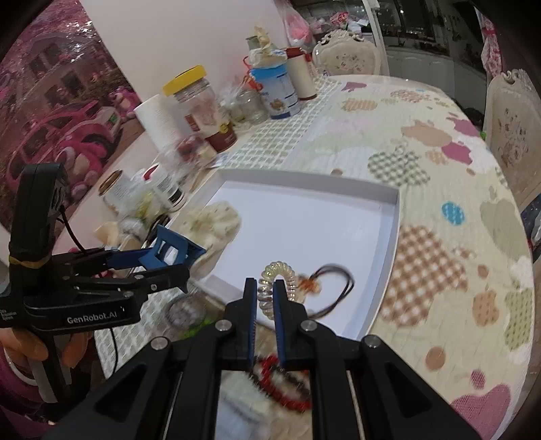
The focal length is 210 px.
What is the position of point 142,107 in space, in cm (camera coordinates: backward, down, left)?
(-39.5, -31.8, 30.2)

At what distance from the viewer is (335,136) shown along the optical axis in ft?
1.289

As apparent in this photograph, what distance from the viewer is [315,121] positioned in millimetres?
466

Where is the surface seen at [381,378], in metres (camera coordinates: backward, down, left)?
(-0.046, 0.048, -0.039)

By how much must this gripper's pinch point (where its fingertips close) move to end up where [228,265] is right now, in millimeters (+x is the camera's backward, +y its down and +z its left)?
(-158, 11, 46)

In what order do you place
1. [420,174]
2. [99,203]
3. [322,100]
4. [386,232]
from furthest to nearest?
[322,100]
[99,203]
[420,174]
[386,232]

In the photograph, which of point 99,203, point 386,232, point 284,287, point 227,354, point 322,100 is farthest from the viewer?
point 322,100

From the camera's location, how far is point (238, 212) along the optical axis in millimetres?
346

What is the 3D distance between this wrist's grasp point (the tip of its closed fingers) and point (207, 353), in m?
0.070

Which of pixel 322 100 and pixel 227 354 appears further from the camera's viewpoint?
pixel 322 100

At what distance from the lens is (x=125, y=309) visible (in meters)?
0.100

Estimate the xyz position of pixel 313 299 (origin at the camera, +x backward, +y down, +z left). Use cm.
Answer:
(-21.4, 7.5, -5.8)

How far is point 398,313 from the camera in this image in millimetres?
169

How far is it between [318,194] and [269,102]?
383 millimetres

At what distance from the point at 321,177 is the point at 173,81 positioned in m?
0.411

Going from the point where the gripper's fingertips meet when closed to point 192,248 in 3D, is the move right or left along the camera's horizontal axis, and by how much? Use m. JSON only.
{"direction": "left", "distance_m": 0.062}

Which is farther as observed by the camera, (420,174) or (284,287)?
(420,174)

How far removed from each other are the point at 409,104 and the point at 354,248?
0.520 metres

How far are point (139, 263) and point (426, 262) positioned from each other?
32.6cm

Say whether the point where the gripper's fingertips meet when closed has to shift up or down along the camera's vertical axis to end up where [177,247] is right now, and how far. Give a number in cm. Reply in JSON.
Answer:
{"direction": "up", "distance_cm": 2.1}

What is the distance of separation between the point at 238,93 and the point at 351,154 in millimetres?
451

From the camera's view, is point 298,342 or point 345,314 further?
point 345,314

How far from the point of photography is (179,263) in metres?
0.170

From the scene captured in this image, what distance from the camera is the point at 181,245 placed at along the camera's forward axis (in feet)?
0.579

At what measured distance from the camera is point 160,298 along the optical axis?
300mm

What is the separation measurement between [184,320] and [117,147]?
0.467 metres

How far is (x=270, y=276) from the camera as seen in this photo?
13.5 cm
